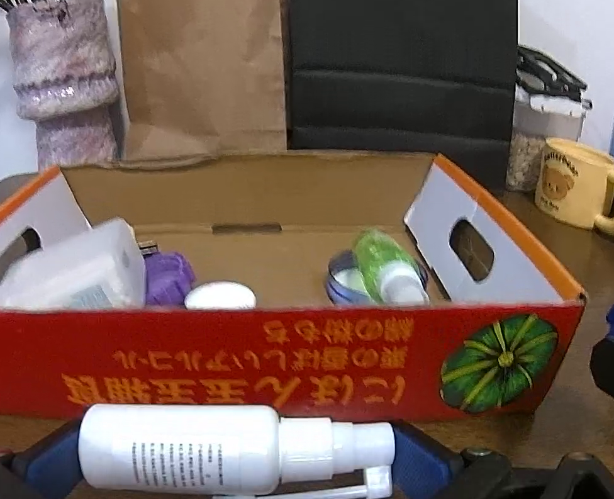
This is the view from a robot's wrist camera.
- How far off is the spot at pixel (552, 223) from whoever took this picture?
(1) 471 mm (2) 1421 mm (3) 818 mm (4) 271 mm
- (1)
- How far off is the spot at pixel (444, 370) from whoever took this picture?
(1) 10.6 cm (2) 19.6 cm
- (2)
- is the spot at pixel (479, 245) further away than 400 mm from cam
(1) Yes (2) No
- (2)
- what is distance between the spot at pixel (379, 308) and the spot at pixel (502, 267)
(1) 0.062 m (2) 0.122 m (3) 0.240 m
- (2)
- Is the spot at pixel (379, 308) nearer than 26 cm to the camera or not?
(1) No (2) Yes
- (2)
